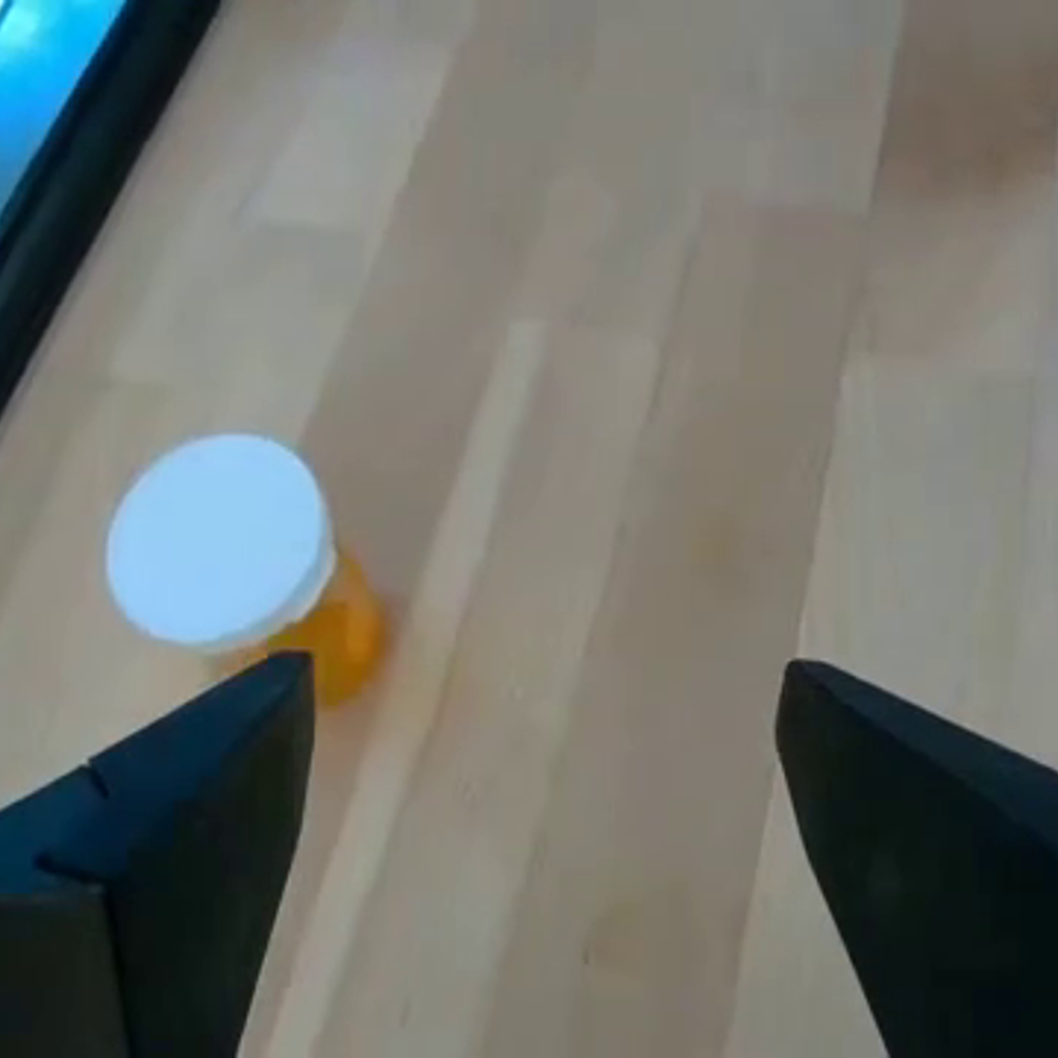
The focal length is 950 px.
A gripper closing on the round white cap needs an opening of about 4.6 centimetres.
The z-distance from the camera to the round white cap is 18.8 centimetres.
